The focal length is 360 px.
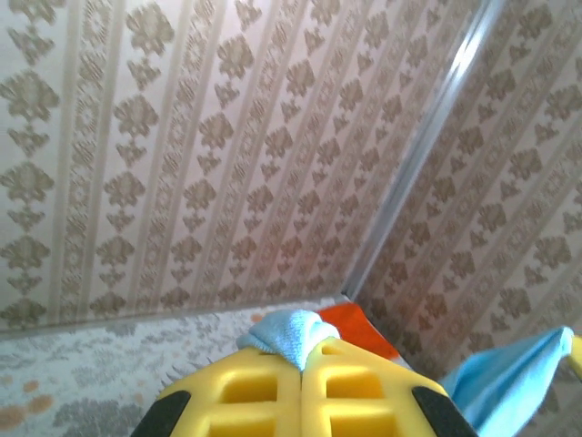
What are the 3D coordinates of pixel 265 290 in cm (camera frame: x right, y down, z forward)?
(-7.9, 19.6, 97.1)

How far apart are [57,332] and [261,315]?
439 mm

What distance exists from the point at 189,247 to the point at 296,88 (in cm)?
40.0

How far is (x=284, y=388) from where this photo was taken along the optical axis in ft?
0.210

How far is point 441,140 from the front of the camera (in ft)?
3.019

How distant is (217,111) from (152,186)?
0.601 ft

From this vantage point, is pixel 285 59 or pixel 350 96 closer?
pixel 285 59

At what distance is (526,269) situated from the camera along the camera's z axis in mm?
752

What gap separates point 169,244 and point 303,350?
0.712m

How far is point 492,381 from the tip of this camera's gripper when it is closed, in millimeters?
358

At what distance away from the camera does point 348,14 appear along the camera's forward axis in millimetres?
672

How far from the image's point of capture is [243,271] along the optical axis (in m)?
0.892

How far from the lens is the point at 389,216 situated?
1.034 metres

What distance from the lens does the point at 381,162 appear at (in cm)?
94.0

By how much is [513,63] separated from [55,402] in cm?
110.2

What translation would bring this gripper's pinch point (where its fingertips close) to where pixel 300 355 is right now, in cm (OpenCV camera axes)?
(0.0, -0.6, -1.9)

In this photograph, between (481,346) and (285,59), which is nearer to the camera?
(285,59)

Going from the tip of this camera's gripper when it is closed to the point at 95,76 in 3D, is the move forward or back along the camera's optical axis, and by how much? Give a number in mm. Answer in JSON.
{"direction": "forward", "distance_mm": 427}

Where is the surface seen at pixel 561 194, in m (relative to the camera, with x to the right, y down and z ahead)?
(0.537, -0.050, 0.703)

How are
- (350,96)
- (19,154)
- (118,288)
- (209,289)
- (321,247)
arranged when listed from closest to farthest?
(19,154)
(118,288)
(350,96)
(209,289)
(321,247)

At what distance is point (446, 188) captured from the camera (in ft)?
2.971

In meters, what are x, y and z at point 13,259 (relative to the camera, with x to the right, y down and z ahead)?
(-0.477, 0.069, 0.595)

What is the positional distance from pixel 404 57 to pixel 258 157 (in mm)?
403

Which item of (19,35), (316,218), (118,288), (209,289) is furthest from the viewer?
(316,218)

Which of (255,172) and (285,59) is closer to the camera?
(285,59)

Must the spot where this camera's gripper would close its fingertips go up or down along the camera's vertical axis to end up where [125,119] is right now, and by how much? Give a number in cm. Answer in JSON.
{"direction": "up", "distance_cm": 19.6}

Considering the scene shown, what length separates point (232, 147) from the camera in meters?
0.697
